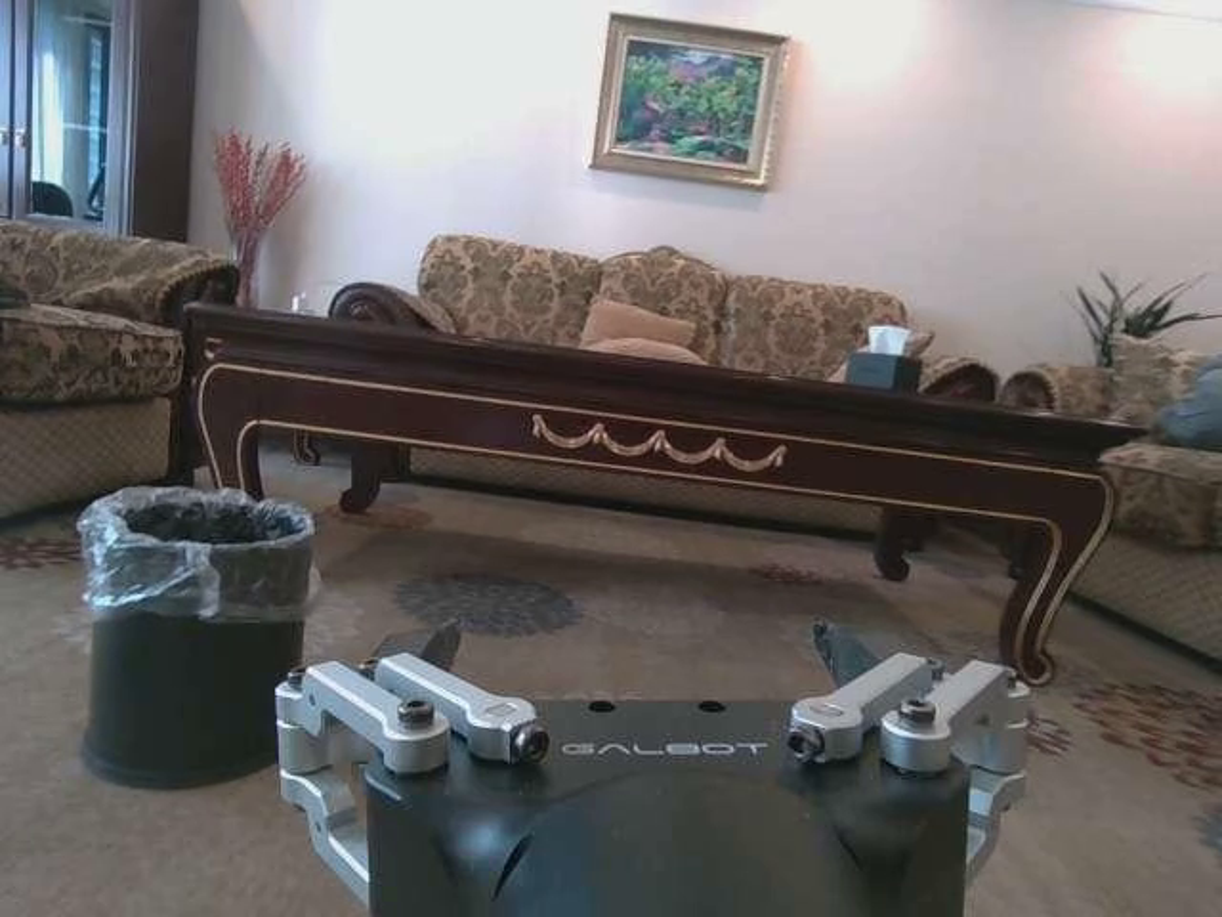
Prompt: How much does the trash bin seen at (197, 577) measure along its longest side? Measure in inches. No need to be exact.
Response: about 13 inches

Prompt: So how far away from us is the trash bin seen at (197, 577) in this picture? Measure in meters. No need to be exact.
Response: about 0.74 meters

